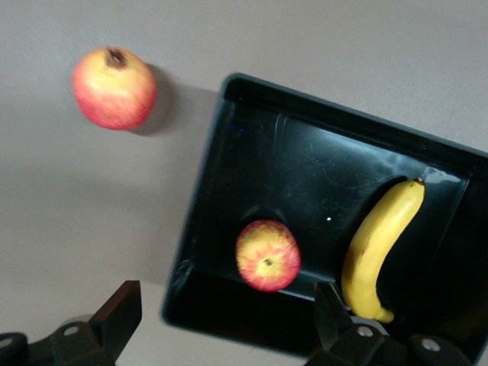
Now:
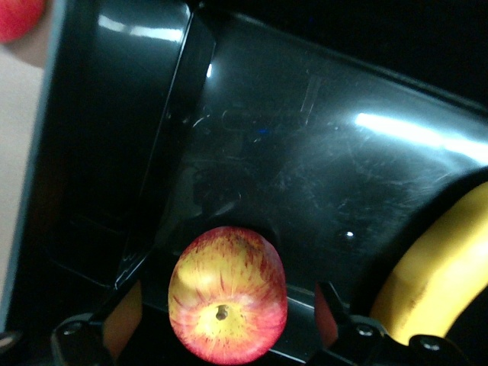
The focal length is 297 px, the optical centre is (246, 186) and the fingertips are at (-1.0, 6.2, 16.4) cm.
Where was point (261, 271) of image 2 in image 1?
[286, 239]
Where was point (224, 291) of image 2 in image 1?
[270, 250]
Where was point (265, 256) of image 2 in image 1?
[287, 232]
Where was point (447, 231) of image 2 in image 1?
[378, 211]
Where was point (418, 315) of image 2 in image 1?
[366, 257]
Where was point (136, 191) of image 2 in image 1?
[204, 204]
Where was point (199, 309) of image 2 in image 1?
[257, 261]
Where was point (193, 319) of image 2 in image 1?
[254, 267]
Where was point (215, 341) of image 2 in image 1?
[265, 278]
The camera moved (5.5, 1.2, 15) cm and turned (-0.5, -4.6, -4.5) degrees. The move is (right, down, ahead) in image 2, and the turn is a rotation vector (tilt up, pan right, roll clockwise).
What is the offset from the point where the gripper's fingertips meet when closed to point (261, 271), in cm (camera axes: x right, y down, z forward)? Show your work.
Same point in image 1: (286, 239)
Lens distortion: small
Corrected for the turn = (286, 239) rotated by (0.5, 4.6, 4.5) degrees = (306, 241)
Shift in x = 306 - 261 = 45 px
Pixels from centre = 306 - 246 = 60 px
Depth = (focal length × move right - pixels from centre × move ahead) / shift = (297 × 5.5 - 60 × 15) / 45 = (1633.5 - 900) / 45 = 733.5 / 45 = 16.3 cm
Right of the camera = (x - centre x) × depth / focal length = (261 - 246) × 16.3 / 297 = 0.8 cm
Down from the camera = (y - centre y) × depth / focal length = (271 - 186) × 16.3 / 297 = 4.7 cm
From the fingertips = (right, down, depth) - fingertips = (0.8, 4.7, 16.3) - (-1.0, 6.2, 16.4) = (1.8, -1.5, -0.1) cm
Would the fingertips close on that exact spot? maybe
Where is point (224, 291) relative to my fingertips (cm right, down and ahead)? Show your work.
Same point in image 1: (270, 250)
Lens distortion: small
Corrected for the turn = (270, 250) rotated by (0.5, 4.6, 4.5) degrees = (289, 250)
Shift in x = 289 - 224 = 65 px
Pixels from centre = 289 - 246 = 43 px
Depth = (focal length × move right - pixels from centre × move ahead) / shift = (297 × 5.5 - 43 × 15) / 65 = (1633.5 - 645) / 65 = 988.5 / 65 = 15.2 cm
Right of the camera = (x - centre x) × depth / focal length = (224 - 246) × 15.2 / 297 = -1.1 cm
Down from the camera = (y - centre y) × depth / focal length = (291 - 186) × 15.2 / 297 = 5.4 cm
From the fingertips = (right, down, depth) - fingertips = (-1.1, 5.4, 15.2) - (-1.0, 6.2, 16.4) = (-0.1, -0.8, -1.2) cm
Would the fingertips close on that exact spot? yes
